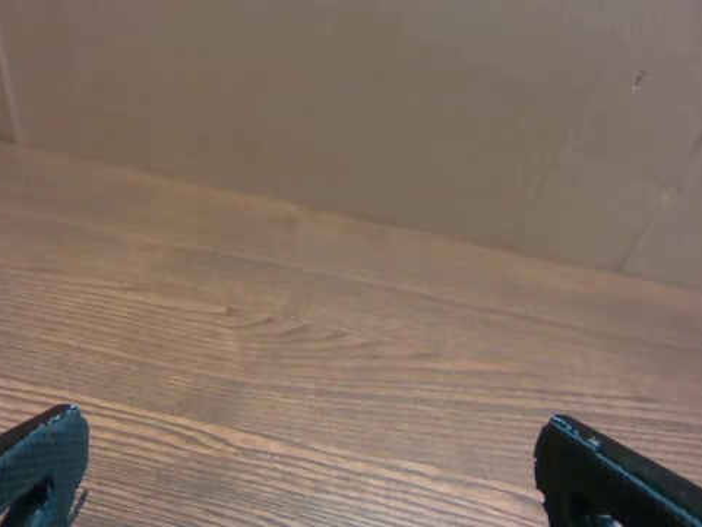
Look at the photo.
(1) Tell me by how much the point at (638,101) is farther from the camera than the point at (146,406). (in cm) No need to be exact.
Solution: 24
